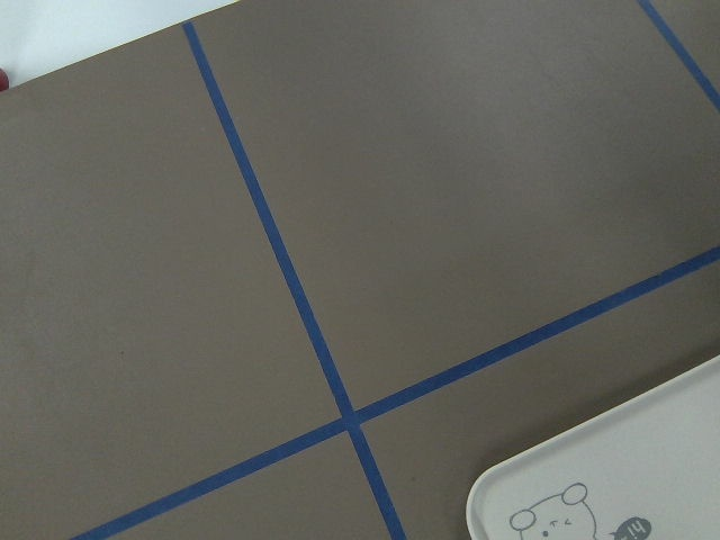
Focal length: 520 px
Relative to the camera, point (x=696, y=486) sits at a depth of 36.8 cm.
The vector from point (x=648, y=55) to point (x=441, y=394) has a length of 35.9 cm.
The 3D distance between point (x=466, y=228) and point (x=296, y=448) comes to 21.8 cm.
The depth of point (x=466, y=228) is 43.1 cm.
Point (x=296, y=448) sits 38.6 cm from the camera.
Depth comparison of point (x=495, y=86) and point (x=441, y=394): the farther is point (x=495, y=86).
